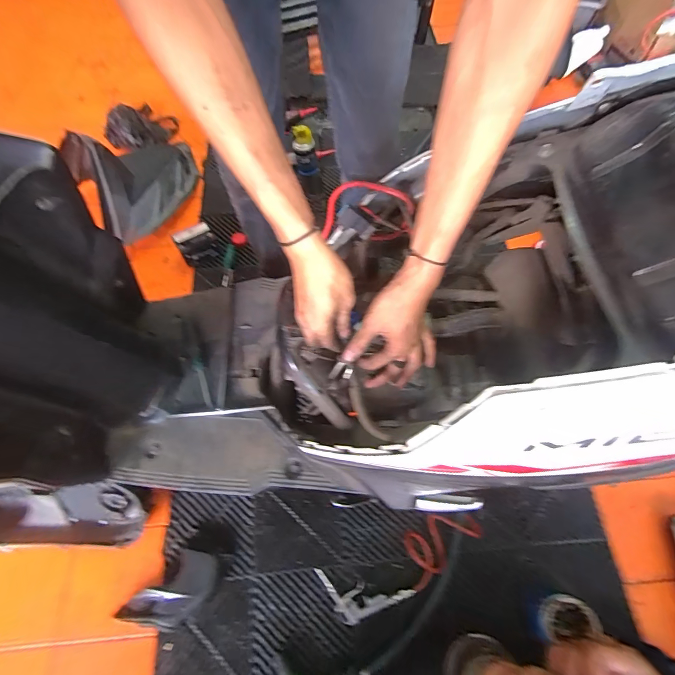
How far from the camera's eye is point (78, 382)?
50.2 cm

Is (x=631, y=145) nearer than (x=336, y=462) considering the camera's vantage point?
Yes

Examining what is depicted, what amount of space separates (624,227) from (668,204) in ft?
0.104

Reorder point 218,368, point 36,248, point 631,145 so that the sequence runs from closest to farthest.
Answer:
point 631,145, point 36,248, point 218,368

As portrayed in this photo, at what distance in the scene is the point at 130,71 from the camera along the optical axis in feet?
4.759

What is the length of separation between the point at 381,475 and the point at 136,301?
1.838 ft

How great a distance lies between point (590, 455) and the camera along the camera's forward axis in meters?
0.281

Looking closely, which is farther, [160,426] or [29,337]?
[160,426]

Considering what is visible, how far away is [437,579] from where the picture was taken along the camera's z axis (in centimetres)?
71.6

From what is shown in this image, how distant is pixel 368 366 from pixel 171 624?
0.688 metres

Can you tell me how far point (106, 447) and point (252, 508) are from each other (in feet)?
1.129

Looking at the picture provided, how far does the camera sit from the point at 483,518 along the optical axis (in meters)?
0.814

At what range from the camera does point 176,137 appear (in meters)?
1.267

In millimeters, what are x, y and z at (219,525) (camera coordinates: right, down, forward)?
(-267, 425, 789)

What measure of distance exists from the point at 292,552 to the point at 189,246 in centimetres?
84.4

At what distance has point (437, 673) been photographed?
69.6cm

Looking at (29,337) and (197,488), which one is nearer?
(29,337)

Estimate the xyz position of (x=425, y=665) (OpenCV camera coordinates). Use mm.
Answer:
(179, 663, 707)

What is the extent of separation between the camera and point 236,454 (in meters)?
0.599

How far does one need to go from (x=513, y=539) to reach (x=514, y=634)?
0.546 ft

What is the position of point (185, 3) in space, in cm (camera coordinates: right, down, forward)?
(-11.4, -24.9, 26.1)

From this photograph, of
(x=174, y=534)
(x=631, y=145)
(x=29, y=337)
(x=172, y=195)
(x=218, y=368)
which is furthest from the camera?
(x=172, y=195)

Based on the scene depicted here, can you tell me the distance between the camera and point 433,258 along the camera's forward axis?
0.365m
